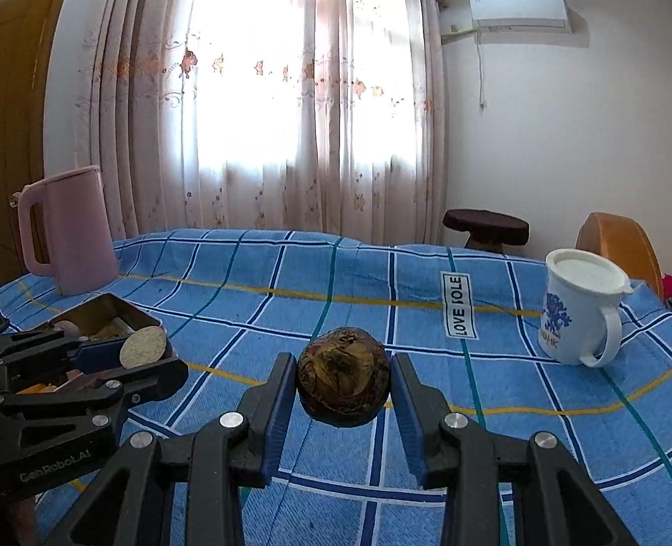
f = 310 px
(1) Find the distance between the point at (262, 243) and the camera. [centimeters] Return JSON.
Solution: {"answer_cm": 44.5}
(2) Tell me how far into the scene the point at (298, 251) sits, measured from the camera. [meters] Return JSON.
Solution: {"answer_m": 0.422}
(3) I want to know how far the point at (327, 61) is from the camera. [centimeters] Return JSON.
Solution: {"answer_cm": 130.4}
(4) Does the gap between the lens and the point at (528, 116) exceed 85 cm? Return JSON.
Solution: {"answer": true}
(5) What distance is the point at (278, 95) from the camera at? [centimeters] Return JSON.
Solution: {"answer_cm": 123.9}
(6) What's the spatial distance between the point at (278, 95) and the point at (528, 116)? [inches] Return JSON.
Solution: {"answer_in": 72.1}
